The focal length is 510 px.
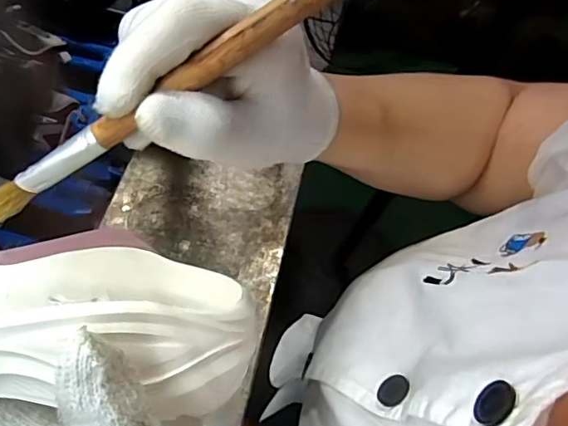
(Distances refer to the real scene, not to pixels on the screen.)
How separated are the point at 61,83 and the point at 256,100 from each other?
0.73m

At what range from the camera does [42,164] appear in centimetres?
18.6

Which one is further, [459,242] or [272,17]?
[459,242]

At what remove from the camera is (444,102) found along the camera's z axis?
1.111 ft

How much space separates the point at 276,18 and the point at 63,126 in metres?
0.64

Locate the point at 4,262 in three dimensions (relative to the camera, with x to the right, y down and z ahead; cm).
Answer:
(-12.2, 2.2, 20.4)

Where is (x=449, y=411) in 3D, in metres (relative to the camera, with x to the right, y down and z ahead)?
(0.061, 0.077, 0.215)

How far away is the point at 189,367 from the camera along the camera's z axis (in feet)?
0.57

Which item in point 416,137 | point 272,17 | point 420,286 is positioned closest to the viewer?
point 272,17

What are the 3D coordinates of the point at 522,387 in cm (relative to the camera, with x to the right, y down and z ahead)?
(8.0, 6.1, 19.9)

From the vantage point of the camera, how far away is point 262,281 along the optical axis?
63.7 centimetres

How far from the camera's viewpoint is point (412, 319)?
0.29 meters

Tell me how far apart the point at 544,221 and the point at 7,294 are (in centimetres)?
25.8

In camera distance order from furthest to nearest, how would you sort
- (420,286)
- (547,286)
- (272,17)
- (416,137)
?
(416,137)
(420,286)
(547,286)
(272,17)

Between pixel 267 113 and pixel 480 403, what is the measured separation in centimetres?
13.2

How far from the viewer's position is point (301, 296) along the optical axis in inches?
58.66

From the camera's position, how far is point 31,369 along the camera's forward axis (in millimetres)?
154

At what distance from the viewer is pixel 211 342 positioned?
17.8 centimetres

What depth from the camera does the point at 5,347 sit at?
0.15m

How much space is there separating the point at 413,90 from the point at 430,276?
0.12 meters

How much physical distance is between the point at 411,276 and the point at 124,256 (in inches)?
6.41

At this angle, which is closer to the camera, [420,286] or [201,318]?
[201,318]

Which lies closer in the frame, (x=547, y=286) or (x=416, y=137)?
(x=547, y=286)
